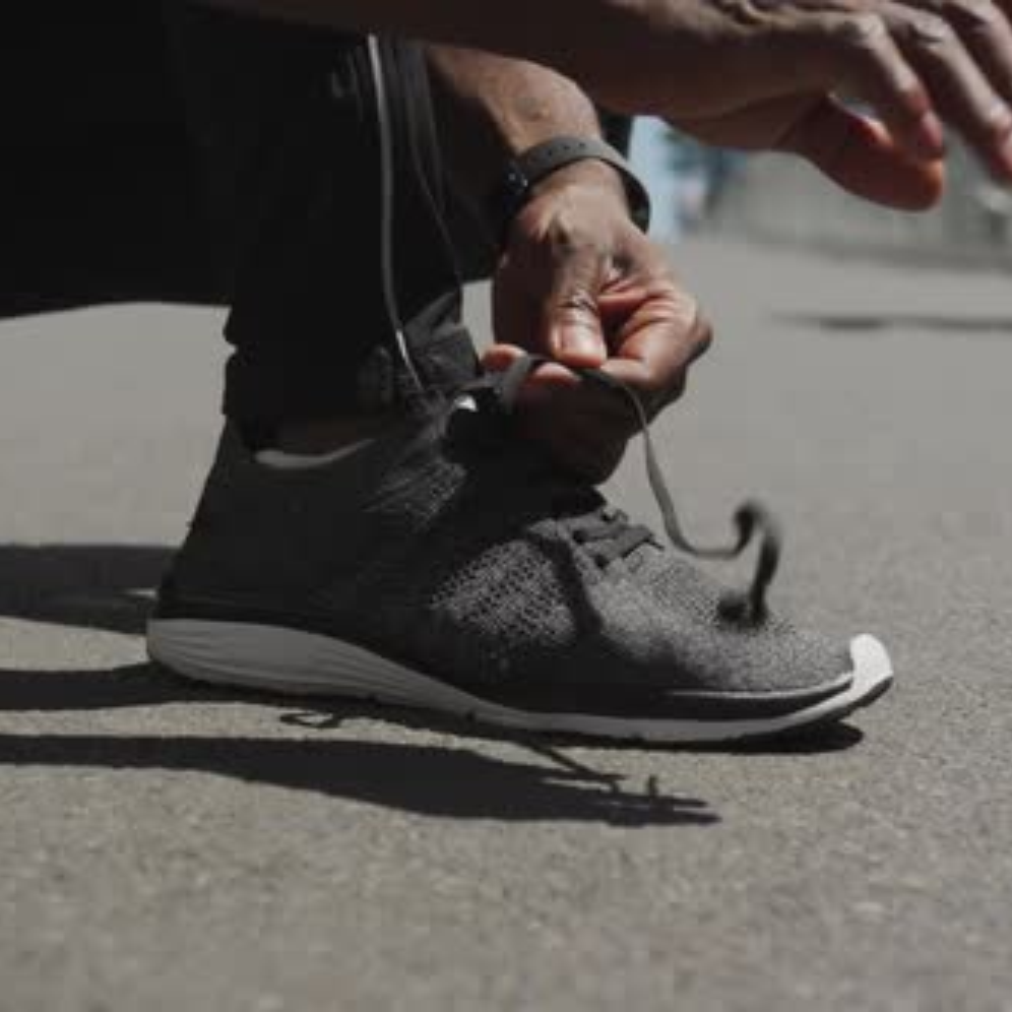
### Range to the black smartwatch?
I'd estimate 149 centimetres.

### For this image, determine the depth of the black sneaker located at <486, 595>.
That's 146 centimetres.

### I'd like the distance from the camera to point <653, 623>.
The camera is 145 centimetres from point <653, 623>.

